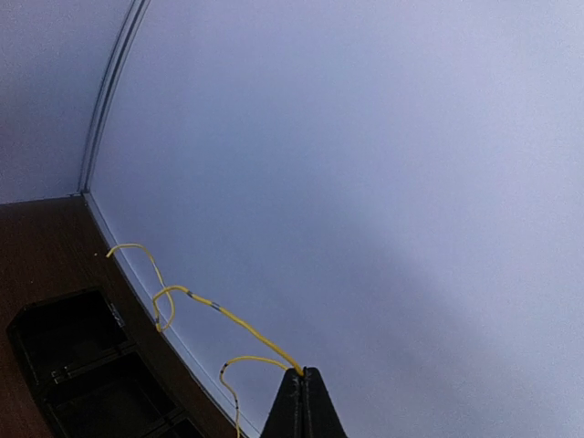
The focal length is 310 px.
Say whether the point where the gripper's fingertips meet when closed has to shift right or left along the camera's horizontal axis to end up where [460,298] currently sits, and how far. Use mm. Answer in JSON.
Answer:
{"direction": "right", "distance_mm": 159}

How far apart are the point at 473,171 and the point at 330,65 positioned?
18.8 centimetres

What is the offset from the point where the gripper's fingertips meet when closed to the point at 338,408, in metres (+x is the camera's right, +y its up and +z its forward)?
(0.054, -0.201, 0.266)

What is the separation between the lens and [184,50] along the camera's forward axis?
1.441 feet

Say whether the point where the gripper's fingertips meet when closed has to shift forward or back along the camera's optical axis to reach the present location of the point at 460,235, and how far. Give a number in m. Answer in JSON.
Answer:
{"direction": "forward", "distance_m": 0.172}

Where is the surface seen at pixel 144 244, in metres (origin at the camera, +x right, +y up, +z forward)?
(-0.296, -0.052, 0.554)

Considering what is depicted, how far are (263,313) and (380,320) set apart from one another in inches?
6.53

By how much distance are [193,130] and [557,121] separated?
462mm

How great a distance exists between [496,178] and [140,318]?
0.587 meters

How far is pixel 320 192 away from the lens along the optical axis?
0.341 metres

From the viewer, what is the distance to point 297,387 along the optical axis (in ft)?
0.259

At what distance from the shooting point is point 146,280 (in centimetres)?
56.7

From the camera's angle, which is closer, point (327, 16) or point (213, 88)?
point (327, 16)

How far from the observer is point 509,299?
0.787 feet

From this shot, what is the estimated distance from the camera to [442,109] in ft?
0.848

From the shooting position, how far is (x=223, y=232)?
42.9 centimetres

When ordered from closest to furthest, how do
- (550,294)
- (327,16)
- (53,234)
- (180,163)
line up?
(550,294) → (327,16) → (180,163) → (53,234)

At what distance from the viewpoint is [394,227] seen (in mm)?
300

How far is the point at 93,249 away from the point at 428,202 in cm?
62.9

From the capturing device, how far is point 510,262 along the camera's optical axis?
238mm

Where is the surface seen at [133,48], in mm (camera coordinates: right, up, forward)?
(-347, 358, 529)

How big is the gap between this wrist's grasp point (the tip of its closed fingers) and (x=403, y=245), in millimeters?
231

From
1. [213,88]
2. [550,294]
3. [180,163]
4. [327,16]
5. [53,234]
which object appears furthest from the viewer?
[53,234]

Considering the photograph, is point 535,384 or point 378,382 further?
point 378,382

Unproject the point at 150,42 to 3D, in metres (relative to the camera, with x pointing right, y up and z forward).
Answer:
(-0.288, 0.343, 0.495)

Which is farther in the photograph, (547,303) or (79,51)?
(79,51)

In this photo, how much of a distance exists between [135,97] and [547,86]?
65.4cm
